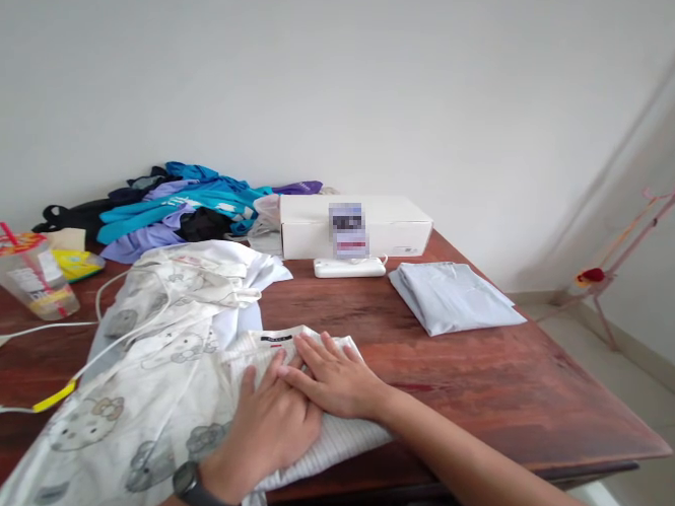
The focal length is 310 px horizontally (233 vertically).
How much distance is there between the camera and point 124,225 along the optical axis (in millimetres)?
699

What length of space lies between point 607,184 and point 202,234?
151.6cm

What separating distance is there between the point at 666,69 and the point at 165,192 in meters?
1.55

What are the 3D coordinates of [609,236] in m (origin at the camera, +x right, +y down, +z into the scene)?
(1.246, -0.101, 1.446)

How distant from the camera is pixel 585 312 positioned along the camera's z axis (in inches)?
59.00

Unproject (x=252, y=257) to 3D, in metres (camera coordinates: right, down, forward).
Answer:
(-0.179, 0.011, 0.650)

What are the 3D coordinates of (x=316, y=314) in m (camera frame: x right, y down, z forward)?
(-0.039, 0.143, 0.556)

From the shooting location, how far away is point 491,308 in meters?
0.55

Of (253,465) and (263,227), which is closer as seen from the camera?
(253,465)

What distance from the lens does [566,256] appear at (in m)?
1.52

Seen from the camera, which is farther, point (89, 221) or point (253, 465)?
point (89, 221)

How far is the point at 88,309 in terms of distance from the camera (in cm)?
55.4

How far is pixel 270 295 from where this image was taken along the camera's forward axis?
60.5 cm

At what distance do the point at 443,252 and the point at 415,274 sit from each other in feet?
0.76

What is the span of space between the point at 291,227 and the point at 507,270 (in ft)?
4.32

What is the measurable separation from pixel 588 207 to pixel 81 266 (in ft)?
5.77

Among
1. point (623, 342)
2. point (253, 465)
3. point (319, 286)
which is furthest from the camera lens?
point (623, 342)

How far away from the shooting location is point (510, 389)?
0.44 m

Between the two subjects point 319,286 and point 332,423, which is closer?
point 332,423

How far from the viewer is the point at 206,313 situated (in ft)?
1.61

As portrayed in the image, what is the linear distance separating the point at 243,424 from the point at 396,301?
1.190 ft

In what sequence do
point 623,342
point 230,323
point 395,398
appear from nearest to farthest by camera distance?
point 395,398
point 230,323
point 623,342

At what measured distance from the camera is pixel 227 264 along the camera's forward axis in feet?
1.99
